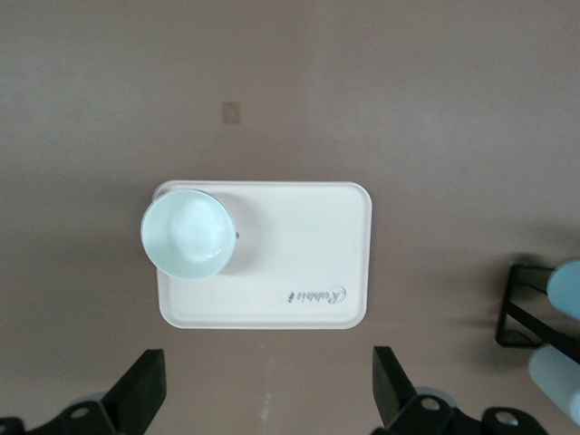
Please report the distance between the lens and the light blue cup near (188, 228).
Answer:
49 cm.
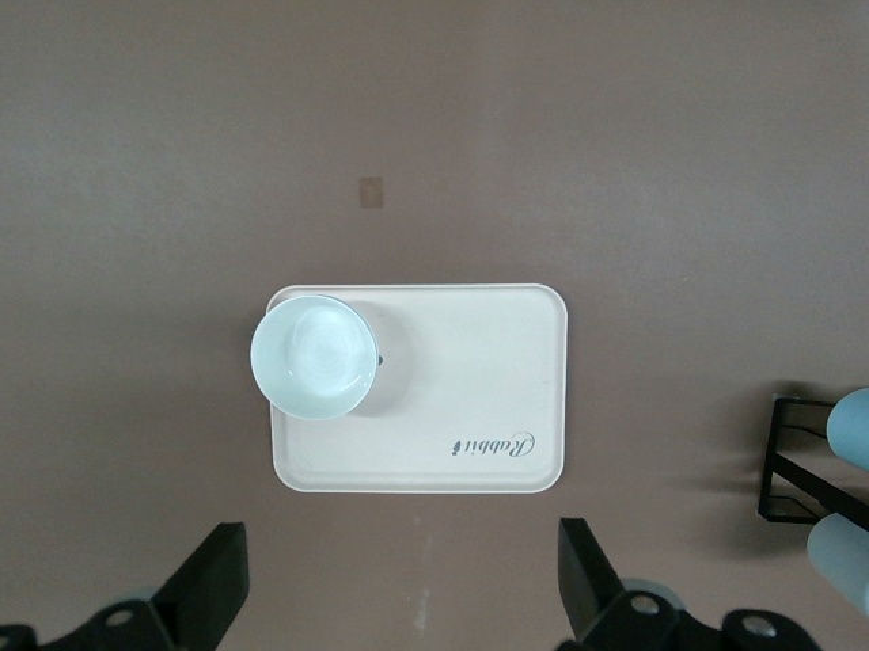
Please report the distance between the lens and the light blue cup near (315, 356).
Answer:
53 cm.
